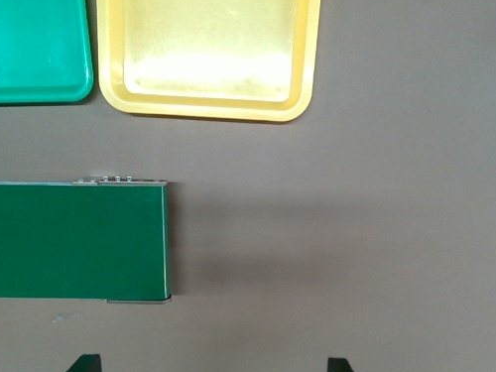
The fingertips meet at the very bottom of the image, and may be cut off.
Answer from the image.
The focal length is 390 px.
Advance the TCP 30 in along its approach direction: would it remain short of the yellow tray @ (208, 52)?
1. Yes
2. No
2.
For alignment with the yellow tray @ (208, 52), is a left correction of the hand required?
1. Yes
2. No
1.
